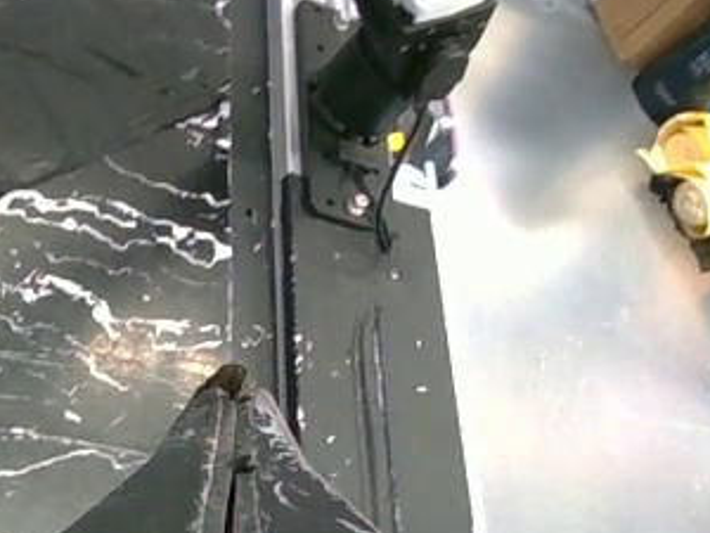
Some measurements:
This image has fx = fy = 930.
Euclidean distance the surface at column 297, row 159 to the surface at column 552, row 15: 42 centimeters
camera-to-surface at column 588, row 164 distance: 84 centimeters
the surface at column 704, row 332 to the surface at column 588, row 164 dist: 17 centimeters
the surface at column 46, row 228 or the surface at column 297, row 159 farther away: The surface at column 297, row 159
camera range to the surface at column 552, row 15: 94 centimeters
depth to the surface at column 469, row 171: 74 centimeters
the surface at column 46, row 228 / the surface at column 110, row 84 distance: 12 centimeters
